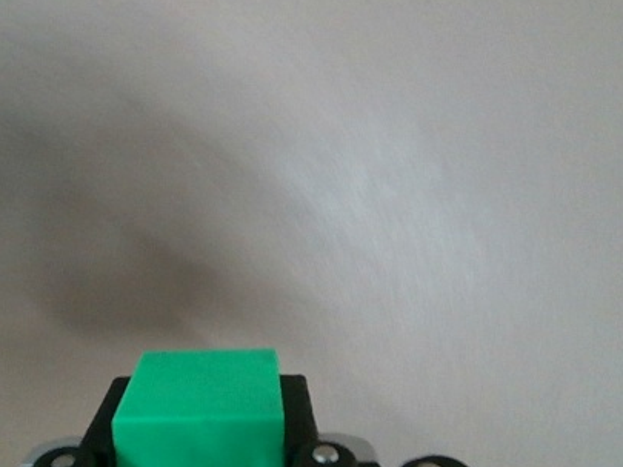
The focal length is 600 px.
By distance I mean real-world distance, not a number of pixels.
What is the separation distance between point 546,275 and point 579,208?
0.027 m

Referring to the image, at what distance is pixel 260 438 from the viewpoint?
12.0 centimetres

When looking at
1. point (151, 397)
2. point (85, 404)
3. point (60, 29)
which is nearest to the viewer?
point (151, 397)

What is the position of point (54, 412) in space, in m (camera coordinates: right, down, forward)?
(-0.096, 0.067, 0.218)

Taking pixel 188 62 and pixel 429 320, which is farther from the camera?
pixel 429 320

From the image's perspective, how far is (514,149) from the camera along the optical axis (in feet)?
0.730

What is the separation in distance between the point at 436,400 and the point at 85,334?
133 millimetres

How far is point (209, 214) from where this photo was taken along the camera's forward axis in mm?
213

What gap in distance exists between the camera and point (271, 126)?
211 mm

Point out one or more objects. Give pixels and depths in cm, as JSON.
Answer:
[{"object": "green cube", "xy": [199, 458], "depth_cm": 11.8}]

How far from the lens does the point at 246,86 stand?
20.8cm

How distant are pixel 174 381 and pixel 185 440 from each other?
0.019m

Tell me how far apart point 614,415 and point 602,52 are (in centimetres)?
13.6

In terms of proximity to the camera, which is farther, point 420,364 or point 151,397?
point 420,364

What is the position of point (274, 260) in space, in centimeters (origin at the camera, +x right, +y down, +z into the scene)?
(-1.4, 1.0, 21.9)

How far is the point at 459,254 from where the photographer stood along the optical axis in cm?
22.6

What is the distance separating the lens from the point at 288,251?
0.718 ft

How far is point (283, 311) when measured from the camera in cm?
22.2
